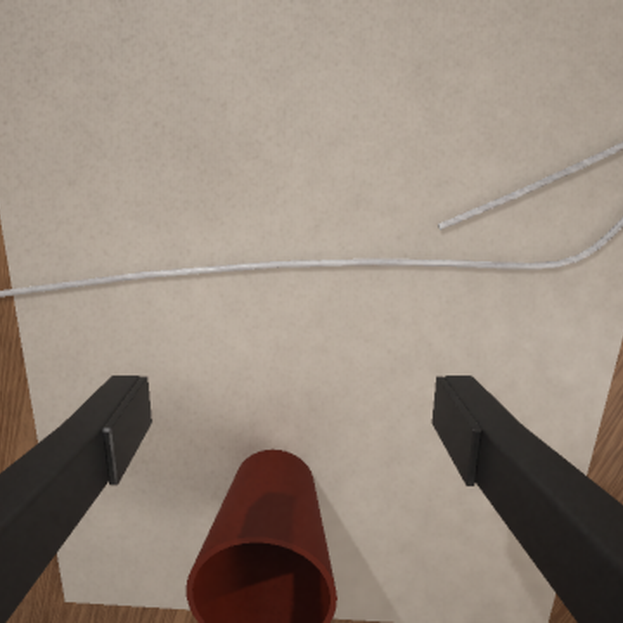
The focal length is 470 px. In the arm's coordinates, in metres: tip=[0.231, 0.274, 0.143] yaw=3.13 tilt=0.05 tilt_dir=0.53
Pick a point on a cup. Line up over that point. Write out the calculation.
Cup: at (265, 571)
Going straight down, the gripper lands at: (301, 297)
Error right in the picture: about -0.016 m
Error up in the picture: about -0.145 m
Picture right, in the arm's axes = (cos(yaw), sin(yaw)) = (cos(3.13), sin(3.13)) = (-1.000, 0.012)
Picture up, in the arm's axes = (-sin(yaw), cos(yaw)) = (-0.012, -1.000)
Move = error right * picture right + error up * picture up = -0.016 * (-1.000, 0.012) + (-0.145) * (-0.012, -1.000) = (0.018, 0.145) m
New position = tip + move = (0.231, 0.274) + (0.018, 0.145) = (0.249, 0.419) m
Length of the move = sqrt(0.018^2 + 0.145^2) = 0.146 m
Lined up before the move (within 0.02 m)? 0.146 >= 0.02, so no
